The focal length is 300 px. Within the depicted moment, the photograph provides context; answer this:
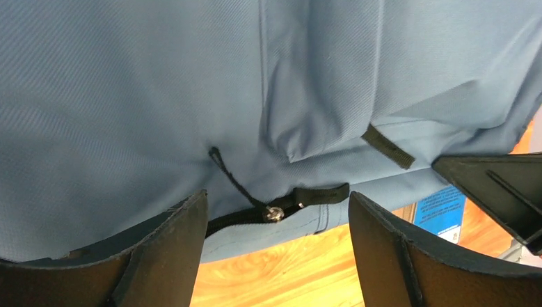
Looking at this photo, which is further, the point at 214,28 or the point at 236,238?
the point at 236,238

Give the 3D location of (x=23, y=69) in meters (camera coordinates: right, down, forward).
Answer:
(-0.089, -0.030, 0.110)

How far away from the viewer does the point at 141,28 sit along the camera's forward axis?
0.412 ft

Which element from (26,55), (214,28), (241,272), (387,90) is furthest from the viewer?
(241,272)

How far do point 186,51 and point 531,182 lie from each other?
24.2 cm

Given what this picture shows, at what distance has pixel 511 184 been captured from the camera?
211mm

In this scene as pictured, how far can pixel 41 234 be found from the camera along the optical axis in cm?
12.9

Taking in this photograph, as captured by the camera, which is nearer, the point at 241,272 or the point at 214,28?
the point at 214,28

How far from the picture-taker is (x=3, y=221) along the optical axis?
0.390 ft

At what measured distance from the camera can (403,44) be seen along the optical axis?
15.0 cm

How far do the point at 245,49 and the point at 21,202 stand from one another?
11.5 centimetres

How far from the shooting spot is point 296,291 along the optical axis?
0.275 metres

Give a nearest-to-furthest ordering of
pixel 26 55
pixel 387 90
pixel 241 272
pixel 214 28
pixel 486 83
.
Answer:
pixel 26 55 < pixel 214 28 < pixel 387 90 < pixel 486 83 < pixel 241 272

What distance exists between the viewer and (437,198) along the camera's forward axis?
1.113 ft

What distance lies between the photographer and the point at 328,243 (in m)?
0.288

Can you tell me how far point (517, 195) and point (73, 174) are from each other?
0.899 feet

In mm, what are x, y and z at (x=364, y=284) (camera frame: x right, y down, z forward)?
(37, 52, 116)

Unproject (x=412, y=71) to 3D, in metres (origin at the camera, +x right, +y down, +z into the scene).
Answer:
(0.075, -0.044, 0.158)

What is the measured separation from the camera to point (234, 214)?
0.574 feet

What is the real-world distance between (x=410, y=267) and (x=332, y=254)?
230 millimetres

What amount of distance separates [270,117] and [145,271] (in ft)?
0.348

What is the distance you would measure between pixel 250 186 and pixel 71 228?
0.293 feet
